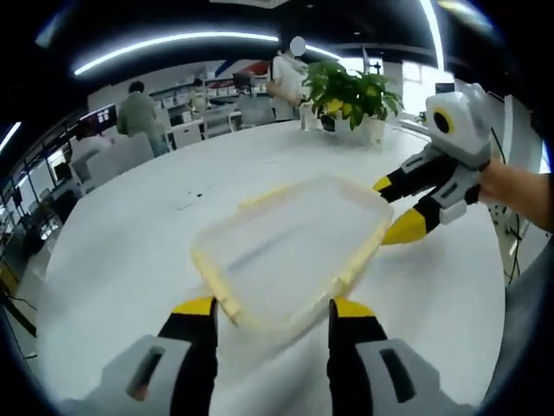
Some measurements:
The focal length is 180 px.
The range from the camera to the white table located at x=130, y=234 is 0.262 m.
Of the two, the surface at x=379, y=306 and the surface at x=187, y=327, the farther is the surface at x=379, y=306.
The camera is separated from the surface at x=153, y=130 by 1.714 m.
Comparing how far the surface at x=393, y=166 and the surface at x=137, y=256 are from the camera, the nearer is the surface at x=137, y=256.
